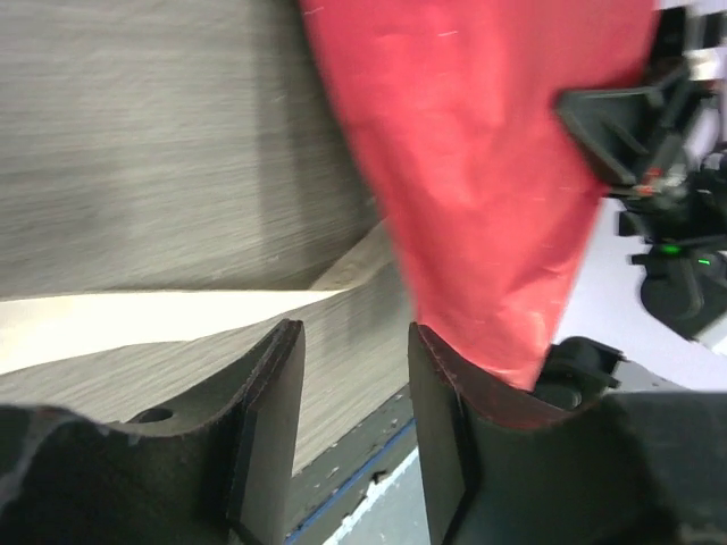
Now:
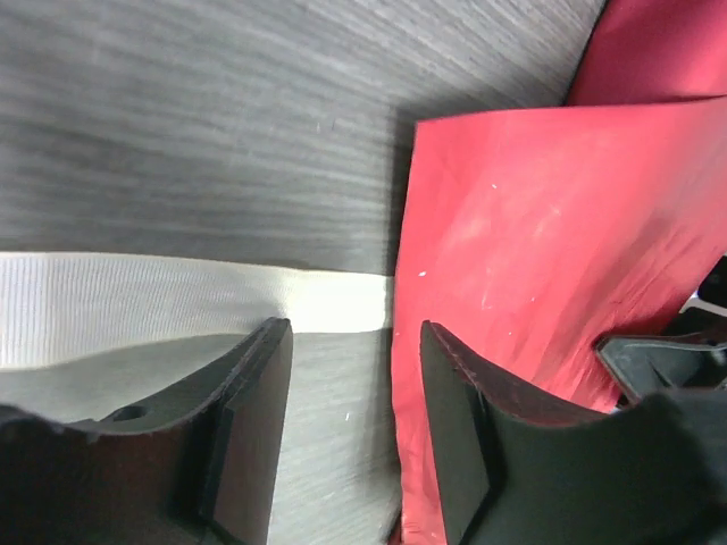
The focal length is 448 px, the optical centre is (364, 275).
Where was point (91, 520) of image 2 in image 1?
on the gripper
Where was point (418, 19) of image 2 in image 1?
out of view
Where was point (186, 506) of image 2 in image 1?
on the gripper
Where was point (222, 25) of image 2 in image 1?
out of view
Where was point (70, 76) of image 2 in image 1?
out of view
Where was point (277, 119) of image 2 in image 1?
out of view
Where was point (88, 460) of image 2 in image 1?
on the gripper
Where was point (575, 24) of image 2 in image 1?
out of view
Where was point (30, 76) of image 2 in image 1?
out of view
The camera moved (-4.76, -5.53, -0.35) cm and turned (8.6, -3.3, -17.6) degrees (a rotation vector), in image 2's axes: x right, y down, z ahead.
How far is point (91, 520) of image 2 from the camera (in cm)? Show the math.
Match in image 1: it moves with the camera, so can't triangulate
Estimated depth ≈ 4.5 cm
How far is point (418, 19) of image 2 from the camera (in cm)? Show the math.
Match in image 1: out of view, so can't triangulate
Estimated depth ≈ 13.2 cm
